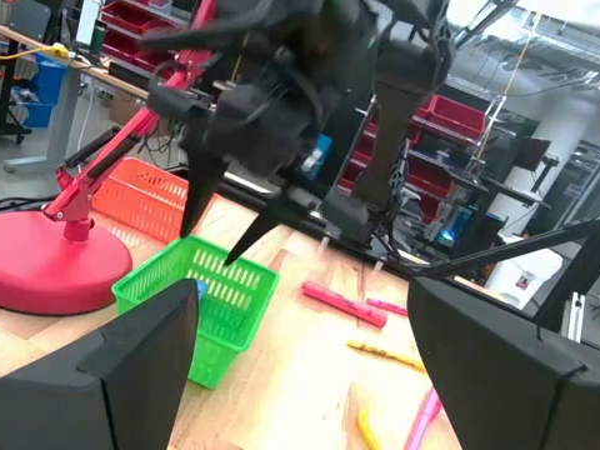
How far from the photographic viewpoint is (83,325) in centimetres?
33.1

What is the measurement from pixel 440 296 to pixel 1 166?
9.928 feet

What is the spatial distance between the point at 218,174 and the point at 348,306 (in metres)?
0.310

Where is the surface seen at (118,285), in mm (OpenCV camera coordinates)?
(-139, 46, 300)

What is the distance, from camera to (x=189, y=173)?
304 mm

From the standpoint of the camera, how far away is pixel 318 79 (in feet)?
0.894

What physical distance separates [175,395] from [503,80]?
5.413 metres

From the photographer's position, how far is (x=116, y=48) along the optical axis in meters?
5.168

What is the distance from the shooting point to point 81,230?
0.386 meters

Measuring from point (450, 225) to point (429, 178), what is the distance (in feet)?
1.968

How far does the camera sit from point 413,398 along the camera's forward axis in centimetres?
43.4

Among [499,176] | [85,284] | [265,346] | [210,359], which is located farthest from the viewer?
[499,176]

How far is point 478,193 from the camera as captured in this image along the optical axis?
4194mm

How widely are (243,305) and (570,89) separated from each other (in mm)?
5236

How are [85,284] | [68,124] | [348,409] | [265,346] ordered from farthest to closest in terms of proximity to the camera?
[68,124] > [265,346] > [348,409] > [85,284]

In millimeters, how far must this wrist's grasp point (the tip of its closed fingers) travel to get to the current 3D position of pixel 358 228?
186

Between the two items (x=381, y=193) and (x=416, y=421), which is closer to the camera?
(x=416, y=421)

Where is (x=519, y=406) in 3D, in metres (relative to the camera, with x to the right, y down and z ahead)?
(0.037, 0.031, 0.070)

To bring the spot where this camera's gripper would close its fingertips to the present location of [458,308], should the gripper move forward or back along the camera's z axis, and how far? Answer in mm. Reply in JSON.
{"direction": "back", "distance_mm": 22}

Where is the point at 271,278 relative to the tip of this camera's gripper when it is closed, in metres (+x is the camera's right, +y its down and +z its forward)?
(-0.032, 0.036, 0.317)

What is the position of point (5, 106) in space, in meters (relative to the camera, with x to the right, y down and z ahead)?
(-2.079, -0.836, 2.697)

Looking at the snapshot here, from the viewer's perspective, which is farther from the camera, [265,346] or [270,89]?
[265,346]

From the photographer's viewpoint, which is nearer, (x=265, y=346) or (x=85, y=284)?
(x=85, y=284)

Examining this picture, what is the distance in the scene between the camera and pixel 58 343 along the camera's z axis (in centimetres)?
30.2

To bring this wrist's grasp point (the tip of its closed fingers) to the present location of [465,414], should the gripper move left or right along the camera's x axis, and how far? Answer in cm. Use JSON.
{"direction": "right", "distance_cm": 3.2}

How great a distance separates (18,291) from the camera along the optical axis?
0.307 meters

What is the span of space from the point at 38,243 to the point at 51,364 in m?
0.368
